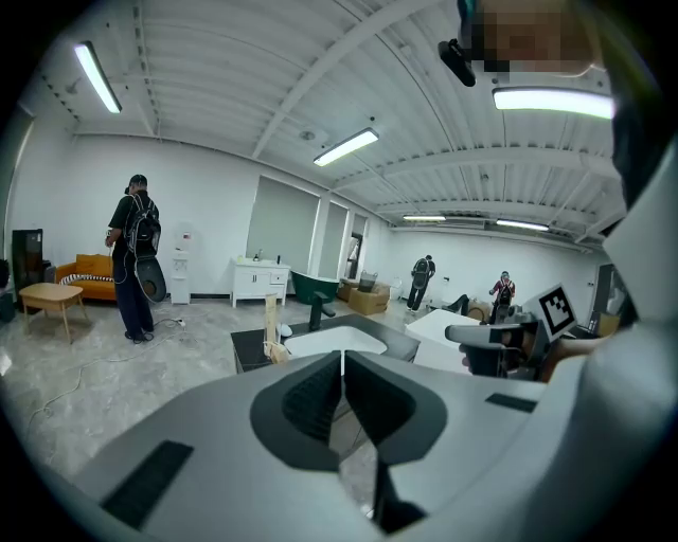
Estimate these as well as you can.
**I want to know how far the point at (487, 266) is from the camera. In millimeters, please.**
about 3434 mm

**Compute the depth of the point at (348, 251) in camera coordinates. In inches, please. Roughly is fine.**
about 186 in

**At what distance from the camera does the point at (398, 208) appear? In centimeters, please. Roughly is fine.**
about 410 cm

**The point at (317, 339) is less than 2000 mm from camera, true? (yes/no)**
yes

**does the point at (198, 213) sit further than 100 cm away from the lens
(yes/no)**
yes

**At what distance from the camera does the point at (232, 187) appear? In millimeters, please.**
about 2450 mm

